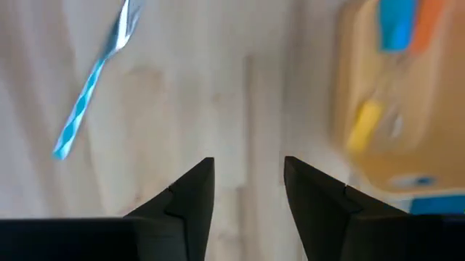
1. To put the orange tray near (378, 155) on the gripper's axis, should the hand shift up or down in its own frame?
down
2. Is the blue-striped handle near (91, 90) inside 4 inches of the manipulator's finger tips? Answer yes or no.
No
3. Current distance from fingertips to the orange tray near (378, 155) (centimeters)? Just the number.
22.2
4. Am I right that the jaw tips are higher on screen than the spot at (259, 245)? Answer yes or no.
Yes
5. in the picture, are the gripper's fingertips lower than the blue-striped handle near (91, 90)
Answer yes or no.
Yes
